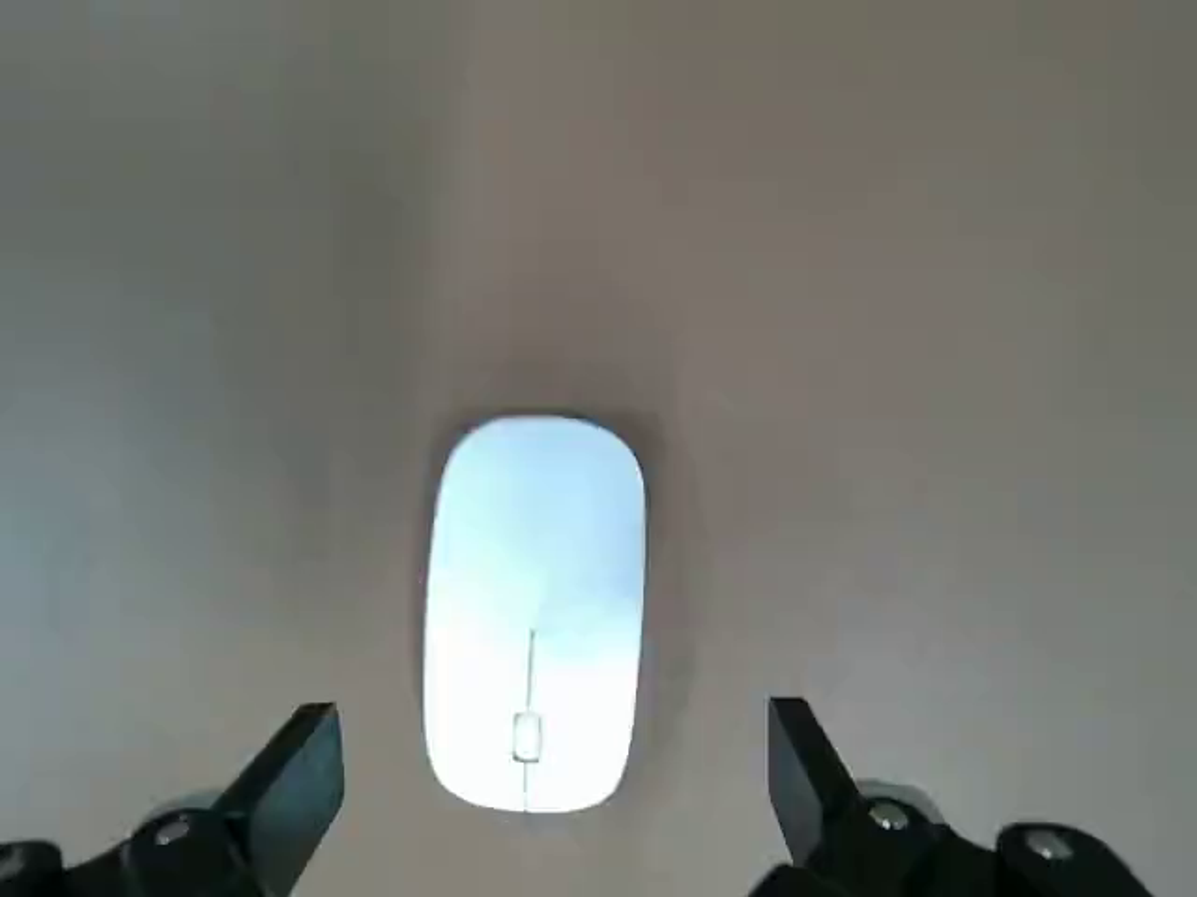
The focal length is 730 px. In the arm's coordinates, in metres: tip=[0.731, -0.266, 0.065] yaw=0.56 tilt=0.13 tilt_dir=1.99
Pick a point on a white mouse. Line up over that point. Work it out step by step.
White mouse: pixel (537, 610)
Going straight down, the gripper lands at: (567, 652)
Offset right in the picture: about -0.008 m
Offset up in the picture: about 0.012 m
Picture right, in the arm's axes = (cos(yaw), sin(yaw)) = (cos(0.56), sin(0.56)) = (0.847, 0.531)
Picture up, in the arm's axes = (-sin(yaw), cos(yaw)) = (-0.531, 0.847)
Move = offset right * picture right + offset up * picture up = -0.008 * (0.847, 0.531) + 0.012 * (-0.531, 0.847) = (-0.013, 0.006) m
Target = tip + move = (0.731, -0.266) + (-0.013, 0.006) = (0.718, -0.260) m
Length of the move = sqrt((-0.013)^2 + 0.006^2) = 0.014 m
Lined up already (within 0.02 m)? 0.014 < 0.02, so yes
